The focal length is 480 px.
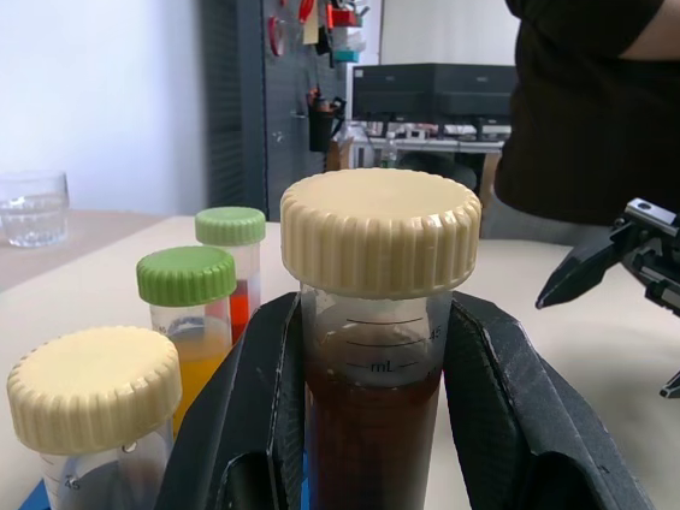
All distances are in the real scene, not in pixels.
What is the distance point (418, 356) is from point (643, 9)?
0.56 m

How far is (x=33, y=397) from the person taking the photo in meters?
0.10

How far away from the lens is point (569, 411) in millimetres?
60

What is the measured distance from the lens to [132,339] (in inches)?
4.45

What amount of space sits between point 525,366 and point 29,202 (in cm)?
63.0

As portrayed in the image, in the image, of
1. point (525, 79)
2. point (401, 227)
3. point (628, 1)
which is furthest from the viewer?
point (525, 79)

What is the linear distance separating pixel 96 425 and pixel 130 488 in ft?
0.07

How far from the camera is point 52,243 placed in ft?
1.91

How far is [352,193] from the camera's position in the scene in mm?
78

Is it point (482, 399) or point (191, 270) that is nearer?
point (482, 399)

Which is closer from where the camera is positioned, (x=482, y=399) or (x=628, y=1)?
(x=482, y=399)

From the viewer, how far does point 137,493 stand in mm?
109

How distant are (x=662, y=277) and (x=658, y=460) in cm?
9.4

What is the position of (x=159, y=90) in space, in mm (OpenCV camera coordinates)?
(-386, -352, 1010)

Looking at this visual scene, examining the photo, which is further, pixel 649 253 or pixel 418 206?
pixel 649 253

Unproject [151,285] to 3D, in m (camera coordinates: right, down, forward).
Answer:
(-0.066, 0.011, 0.163)

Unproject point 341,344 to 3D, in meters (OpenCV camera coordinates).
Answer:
(0.000, 0.015, 0.077)

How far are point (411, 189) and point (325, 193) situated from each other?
1.5cm

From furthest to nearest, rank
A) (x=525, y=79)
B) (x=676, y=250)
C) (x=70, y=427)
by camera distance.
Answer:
(x=525, y=79), (x=676, y=250), (x=70, y=427)

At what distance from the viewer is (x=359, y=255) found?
0.219 feet

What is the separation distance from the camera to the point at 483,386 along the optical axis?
0.07m

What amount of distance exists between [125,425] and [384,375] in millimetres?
59

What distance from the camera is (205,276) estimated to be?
16.2cm
